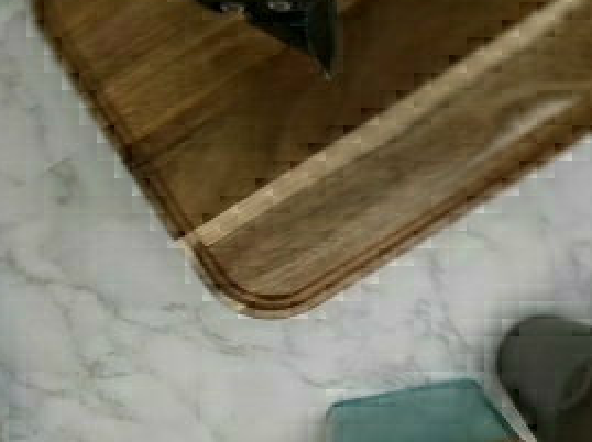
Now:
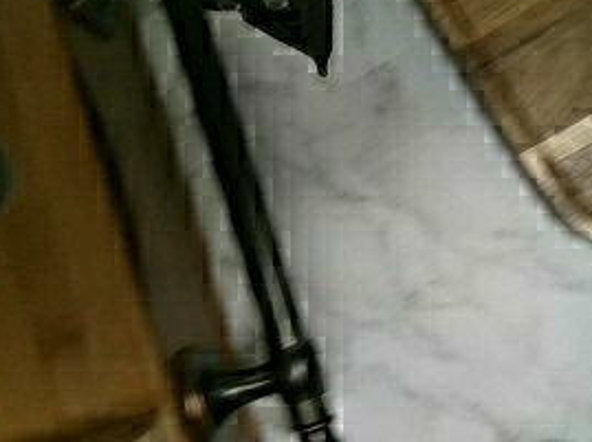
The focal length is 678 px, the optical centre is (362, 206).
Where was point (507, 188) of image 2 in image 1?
[173, 268]
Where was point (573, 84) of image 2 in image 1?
[218, 179]
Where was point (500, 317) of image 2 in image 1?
[169, 380]
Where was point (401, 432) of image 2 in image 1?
out of view
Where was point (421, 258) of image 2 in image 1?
[100, 332]
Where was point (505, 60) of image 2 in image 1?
[159, 159]
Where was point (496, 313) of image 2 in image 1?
[166, 377]
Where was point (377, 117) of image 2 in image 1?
[58, 209]
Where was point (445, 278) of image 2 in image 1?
[121, 348]
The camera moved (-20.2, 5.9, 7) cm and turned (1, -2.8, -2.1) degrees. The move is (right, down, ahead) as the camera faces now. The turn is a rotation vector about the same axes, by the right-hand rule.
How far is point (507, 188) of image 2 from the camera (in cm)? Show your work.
Same point in image 1: (173, 268)
Lens distortion: small
With the camera's turn undone = (173, 268) rotated by (-1, 2.8, 2.1) degrees = (206, 273)
Disparity in x = 206 - 507 = -301 px
Pixels from centre = 206 - 362 = -156 px
Depth = (focal length · move right - pixels from centre · move ahead) / disparity = (678 · (-20.2) - (-156) · 7) / (-301) = (-13695.6 - (-1092)) / (-301) = -12603.6 / (-301) = 41.9 cm
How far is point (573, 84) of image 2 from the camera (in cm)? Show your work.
Same point in image 1: (218, 179)
Lens distortion: small
With the camera's turn undone = (218, 179) rotated by (-1, 2.8, 2.1) degrees = (253, 186)
Disparity in x = 253 - 573 = -320 px
Pixels from centre = 253 - 362 = -109 px
Depth = (focal length · move right - pixels from centre · move ahead) / disparity = (678 · (-20.2) - (-109) · 7) / (-320) = (-13695.6 - (-763)) / (-320) = -12932.6 / (-320) = 40.4 cm
